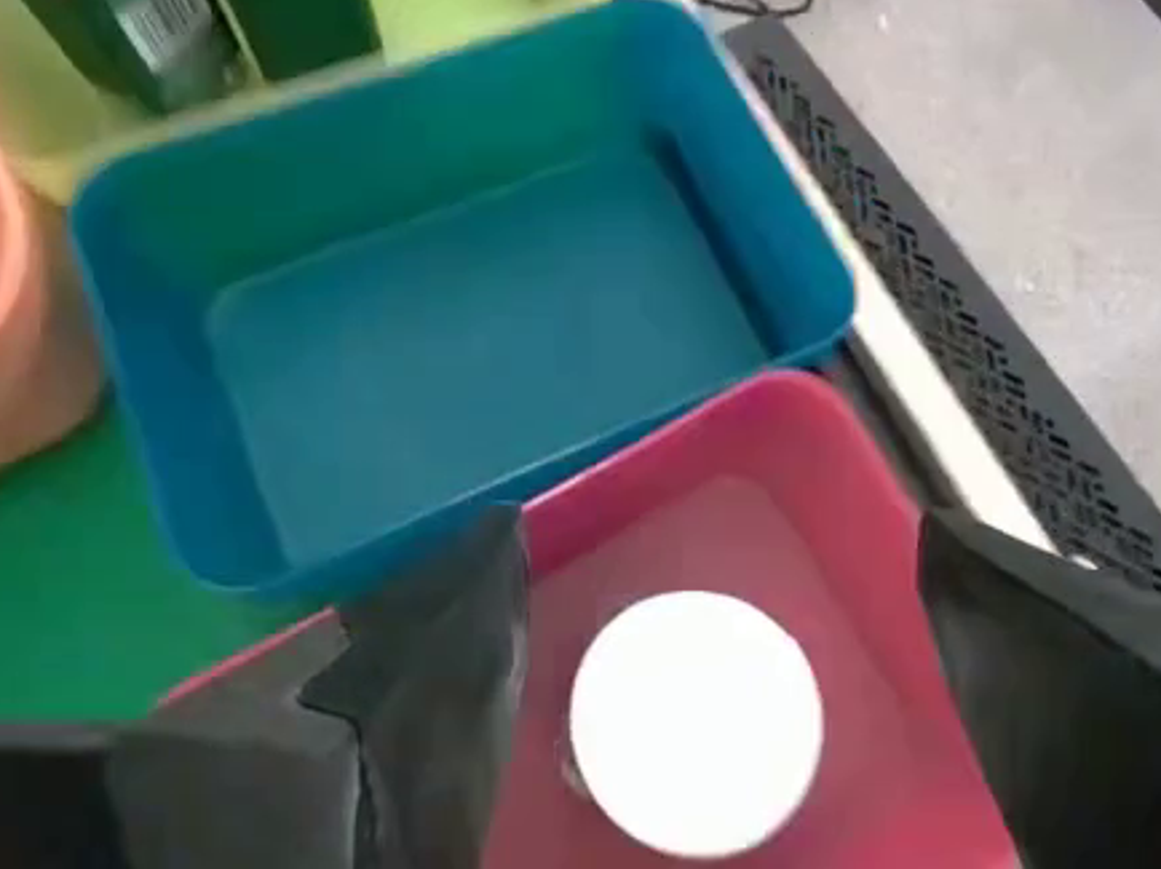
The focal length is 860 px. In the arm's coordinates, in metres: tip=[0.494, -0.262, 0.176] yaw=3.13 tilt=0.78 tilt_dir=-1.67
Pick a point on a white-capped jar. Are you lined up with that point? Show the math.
White-capped jar: at (694, 715)
Spot straight below the gripper: (679, 621)
Error right in the picture ≈ 0.003 m
Error up in the picture ≈ -0.017 m
Picture right, in the arm's axes = (cos(yaw), sin(yaw)) = (cos(3.13), sin(3.13)) = (-1.000, 0.012)
Picture up, in the arm's axes = (-sin(yaw), cos(yaw)) = (-0.012, -1.000)
Move = error right * picture right + error up * picture up = 0.003 * (-1.000, 0.012) + (-0.017) * (-0.012, -1.000) = (-0.003, 0.017) m
New position = tip + move = (0.494, -0.262) + (-0.003, 0.017) = (0.491, -0.245) m
Distance to move = sqrt((-0.003)^2 + 0.017^2) = 0.017 m
Lined up (within 0.02 m)? 0.017 < 0.02, so yes
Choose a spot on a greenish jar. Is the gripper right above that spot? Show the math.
Greenish jar: at (159, 6)
Spot straight below the gripper: (679, 621)
Error right in the picture ≈ -0.157 m
Error up in the picture ≈ 0.189 m
Picture right, in the arm's axes = (cos(yaw), sin(yaw)) = (cos(3.13), sin(3.13)) = (-1.000, 0.012)
Picture up, in the arm's axes = (-sin(yaw), cos(yaw)) = (-0.012, -1.000)
Move = error right * picture right + error up * picture up = -0.157 * (-1.000, 0.012) + 0.189 * (-0.012, -1.000) = (0.155, -0.191) m
New position = tip + move = (0.494, -0.262) + (0.155, -0.191) = (0.649, -0.453) m
Distance to move = sqrt(0.155^2 + (-0.191)^2) = 0.246 m
Lined up (within 0.02 m)? 0.246 >= 0.02, so no
